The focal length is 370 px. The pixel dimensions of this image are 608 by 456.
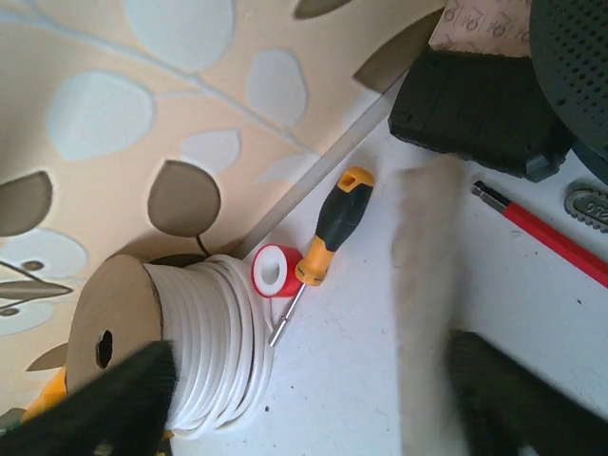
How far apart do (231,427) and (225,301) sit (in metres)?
0.128

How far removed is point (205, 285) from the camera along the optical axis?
37.1 cm

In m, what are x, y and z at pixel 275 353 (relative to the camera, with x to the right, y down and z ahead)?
(-0.024, 0.122, 0.351)

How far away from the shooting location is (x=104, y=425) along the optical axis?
2.55 inches

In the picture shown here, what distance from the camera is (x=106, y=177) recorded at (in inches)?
11.45

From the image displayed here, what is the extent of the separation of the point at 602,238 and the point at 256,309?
0.885 feet

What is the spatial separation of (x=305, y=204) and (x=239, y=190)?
6.6cm

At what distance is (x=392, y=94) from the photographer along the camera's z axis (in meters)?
0.311

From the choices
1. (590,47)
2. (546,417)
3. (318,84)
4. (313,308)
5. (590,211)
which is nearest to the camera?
(546,417)

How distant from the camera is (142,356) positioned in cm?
8.0

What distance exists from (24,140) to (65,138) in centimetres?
2.3

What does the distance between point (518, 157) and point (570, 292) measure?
82 millimetres

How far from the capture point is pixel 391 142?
0.301m

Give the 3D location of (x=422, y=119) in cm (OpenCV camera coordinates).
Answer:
(8.3, -7.4, 25.3)

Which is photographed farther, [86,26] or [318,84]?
[318,84]

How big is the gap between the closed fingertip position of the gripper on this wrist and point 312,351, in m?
0.241

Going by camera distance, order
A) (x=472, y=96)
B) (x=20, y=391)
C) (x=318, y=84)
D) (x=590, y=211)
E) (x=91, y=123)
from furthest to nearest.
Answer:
1. (x=20, y=391)
2. (x=318, y=84)
3. (x=91, y=123)
4. (x=472, y=96)
5. (x=590, y=211)

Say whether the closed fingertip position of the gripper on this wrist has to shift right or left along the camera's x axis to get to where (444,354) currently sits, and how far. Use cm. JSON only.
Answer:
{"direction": "right", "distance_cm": 9.2}

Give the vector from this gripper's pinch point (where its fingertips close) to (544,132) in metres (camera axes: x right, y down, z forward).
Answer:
(0.131, -0.084, 0.102)

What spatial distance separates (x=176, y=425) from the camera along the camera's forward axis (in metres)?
0.330

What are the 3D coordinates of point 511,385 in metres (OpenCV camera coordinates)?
(0.038, 0.029, 0.067)

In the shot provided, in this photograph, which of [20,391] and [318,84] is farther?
[20,391]

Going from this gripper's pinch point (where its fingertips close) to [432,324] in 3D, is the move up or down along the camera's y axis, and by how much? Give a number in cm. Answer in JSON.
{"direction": "down", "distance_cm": 3.3}

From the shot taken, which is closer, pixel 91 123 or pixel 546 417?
pixel 546 417

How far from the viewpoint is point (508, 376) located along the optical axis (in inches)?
2.65

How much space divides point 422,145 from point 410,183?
29 millimetres

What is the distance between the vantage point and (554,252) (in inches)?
8.46
